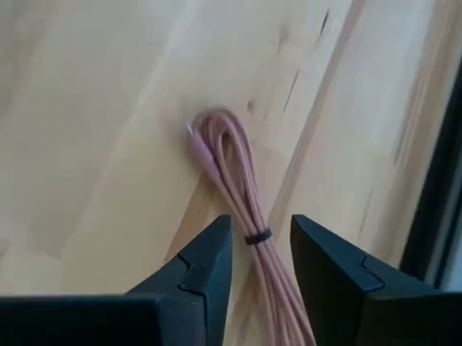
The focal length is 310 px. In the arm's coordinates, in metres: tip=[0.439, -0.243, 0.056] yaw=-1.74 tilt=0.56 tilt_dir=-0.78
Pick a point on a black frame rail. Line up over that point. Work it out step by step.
Black frame rail: at (461, 144)
Going straight down, the gripper lands at: (217, 218)
Gap right in the image: about 0.162 m
Gap up in the image: about 0.047 m
Image right, in the arm's axes = (cos(yaw), sin(yaw)) = (cos(-1.74), sin(-1.74)) = (-0.168, -0.986)
Image up, in the arm's axes = (-sin(yaw), cos(yaw)) = (0.986, -0.168)
Move = gap right * image right + gap up * image up = 0.162 * (-0.168, -0.986) + 0.047 * (0.986, -0.168) = (0.019, -0.168) m
Target = tip + move = (0.439, -0.243) + (0.019, -0.168) = (0.458, -0.411) m
Distance to move = sqrt(0.019^2 + (-0.168)^2) = 0.169 m
Lined up before moving (within 0.02 m)? 0.169 >= 0.02, so no
